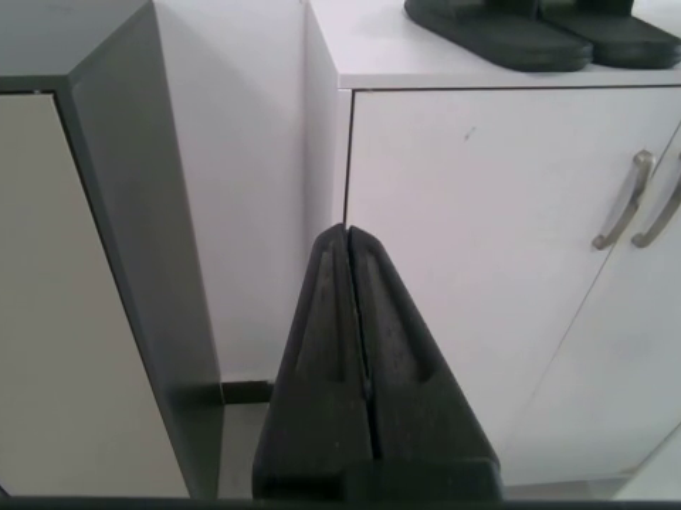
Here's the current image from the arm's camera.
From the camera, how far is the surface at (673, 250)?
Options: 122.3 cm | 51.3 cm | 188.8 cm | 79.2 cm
51.3 cm
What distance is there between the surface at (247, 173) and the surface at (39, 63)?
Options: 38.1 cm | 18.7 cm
38.1 cm
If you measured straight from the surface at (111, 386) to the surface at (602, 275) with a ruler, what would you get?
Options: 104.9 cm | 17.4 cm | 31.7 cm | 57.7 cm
57.7 cm
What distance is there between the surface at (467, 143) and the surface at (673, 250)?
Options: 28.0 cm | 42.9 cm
28.0 cm
